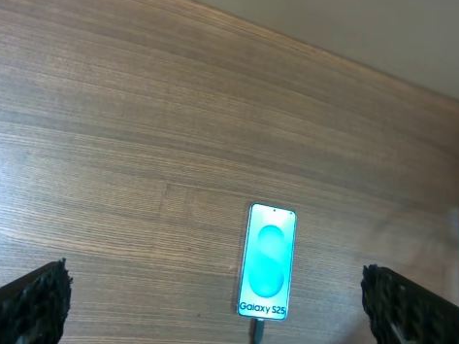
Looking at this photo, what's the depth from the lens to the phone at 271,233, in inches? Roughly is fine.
17 in.
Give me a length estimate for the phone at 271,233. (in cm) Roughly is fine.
14 cm.
